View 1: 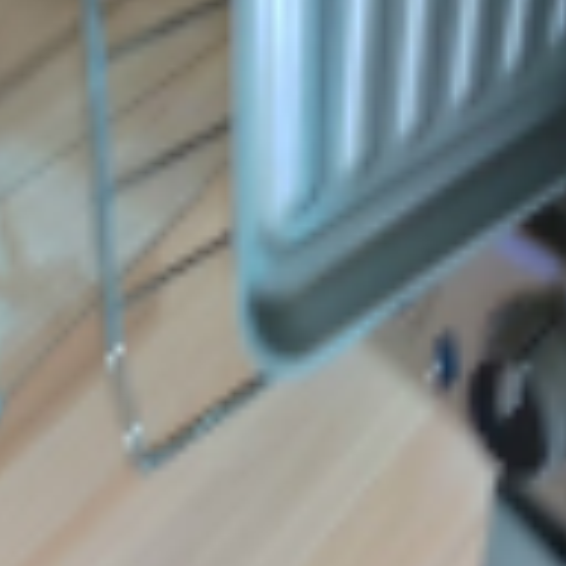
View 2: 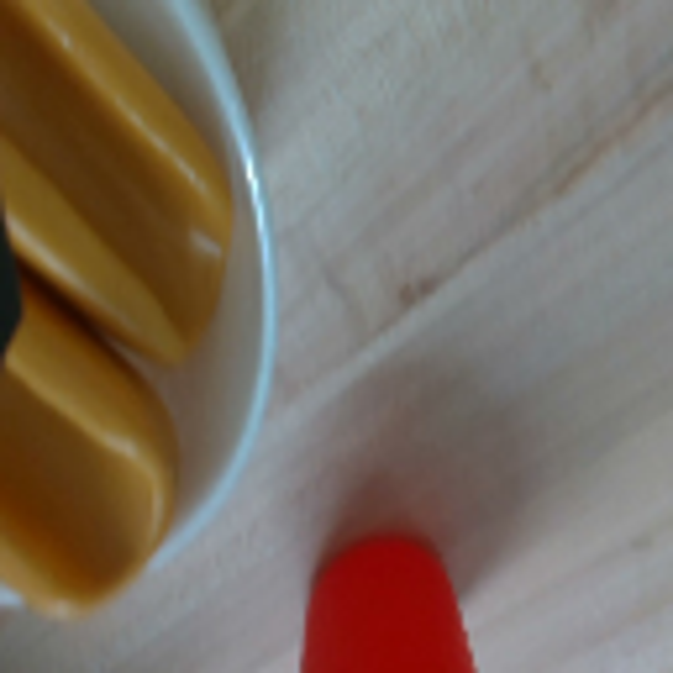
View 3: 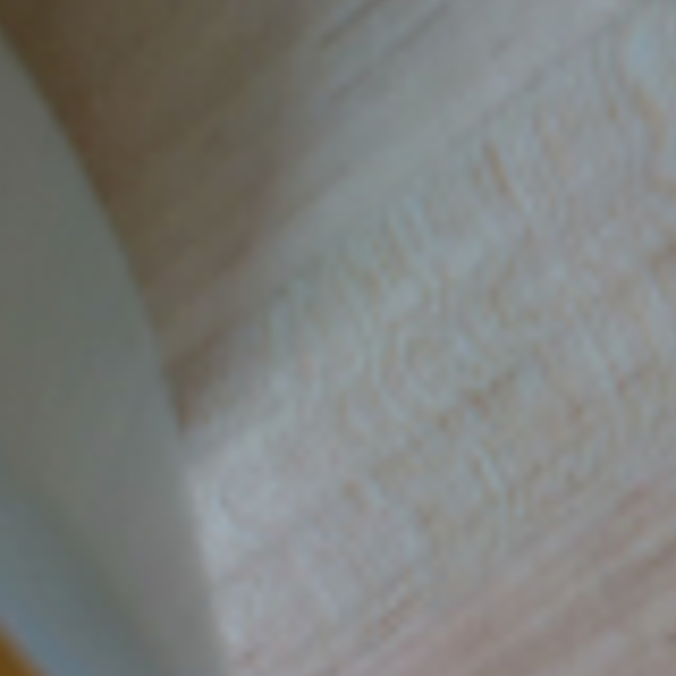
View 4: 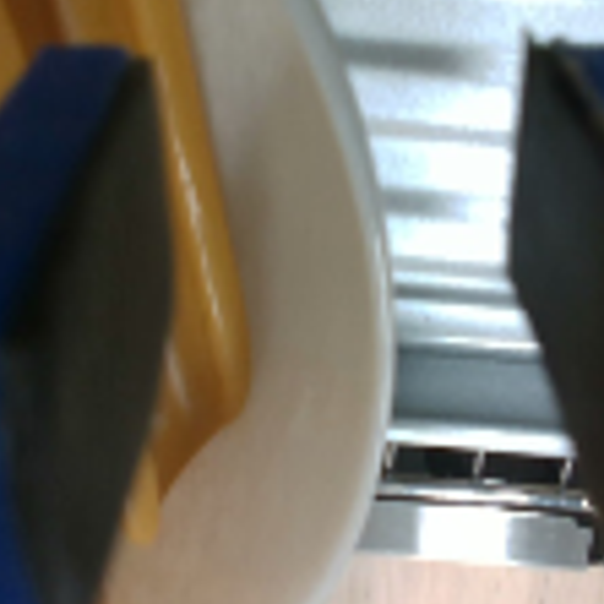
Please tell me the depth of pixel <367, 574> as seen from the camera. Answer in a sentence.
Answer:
From the lens, pixel <367, 574> is about 0.279 metres away.
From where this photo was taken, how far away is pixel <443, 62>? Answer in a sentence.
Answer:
As far as I can tell, pixel <443, 62> is 0.199 metres from the camera.
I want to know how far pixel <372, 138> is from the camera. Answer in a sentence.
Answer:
As far as I can tell, pixel <372, 138> is 0.209 metres from the camera.
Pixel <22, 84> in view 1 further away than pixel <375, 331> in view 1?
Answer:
No
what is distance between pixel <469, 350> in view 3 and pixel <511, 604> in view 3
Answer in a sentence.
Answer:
Pixel <511, 604> in view 3 lies at a distance from pixel <469, 350> in view 3 of about 0.026 metres.
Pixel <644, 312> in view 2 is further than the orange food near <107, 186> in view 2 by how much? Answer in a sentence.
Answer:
The depth of pixel <644, 312> in view 2 exceeds that of the orange food near <107, 186> in view 2 by 0.043 metres.
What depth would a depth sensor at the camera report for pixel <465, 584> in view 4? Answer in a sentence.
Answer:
Relative to the camera, pixel <465, 584> in view 4 sits at a depth of 0.277 metres.
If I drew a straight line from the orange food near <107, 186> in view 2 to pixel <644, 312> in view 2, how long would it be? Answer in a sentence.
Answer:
In the real scene, the orange food near <107, 186> in view 2 and pixel <644, 312> in view 2 are separated by 0.137 metres, point to point.
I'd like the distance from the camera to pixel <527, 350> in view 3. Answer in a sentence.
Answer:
The depth of pixel <527, 350> in view 3 is 0.096 metres.
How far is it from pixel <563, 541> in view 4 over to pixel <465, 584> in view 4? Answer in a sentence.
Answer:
The direct distance between pixel <563, 541> in view 4 and pixel <465, 584> in view 4 works out to 0.042 metres.
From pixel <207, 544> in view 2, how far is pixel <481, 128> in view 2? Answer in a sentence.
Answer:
Pixel <481, 128> in view 2 lies at a distance from pixel <207, 544> in view 2 of about 0.125 metres.
